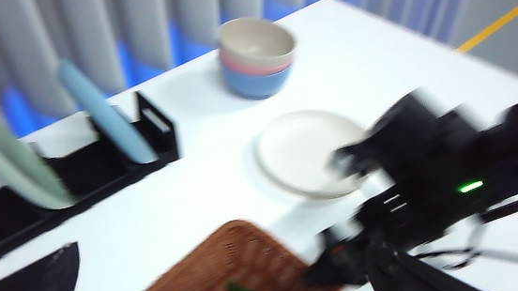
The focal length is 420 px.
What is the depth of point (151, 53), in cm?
89.8
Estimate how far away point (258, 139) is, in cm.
74.8
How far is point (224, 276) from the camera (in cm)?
57.1
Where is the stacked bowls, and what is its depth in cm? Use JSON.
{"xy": [257, 57], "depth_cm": 75.8}
